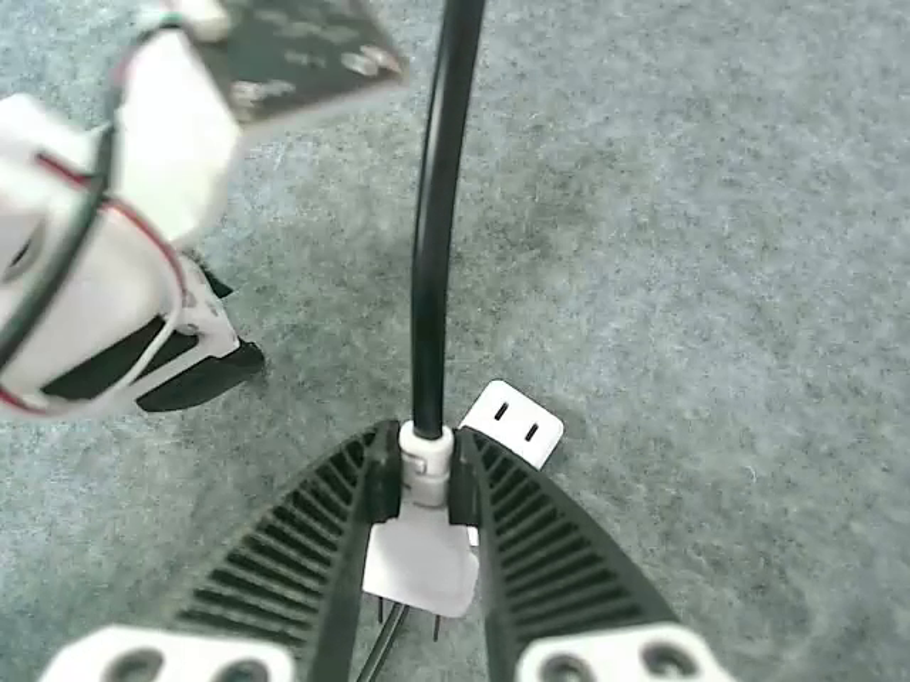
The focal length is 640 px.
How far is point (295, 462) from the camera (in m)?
0.227
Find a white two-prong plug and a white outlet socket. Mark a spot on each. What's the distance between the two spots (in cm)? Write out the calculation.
White two-prong plug: pixel (420, 557), depth ≈ 12.4 cm
White outlet socket: pixel (514, 422), depth ≈ 21.0 cm
Difference across the image ≈ 2.9 cm
Depth difference = 21.0 - 12.4 = 8.6 cm
Total distance = sqrt(difference across the image^2 + depth difference^2) = sqrt(2.9^2 + 8.6^2) = 9.1 cm
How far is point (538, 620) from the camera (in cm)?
8.2
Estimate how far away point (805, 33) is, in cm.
27.1
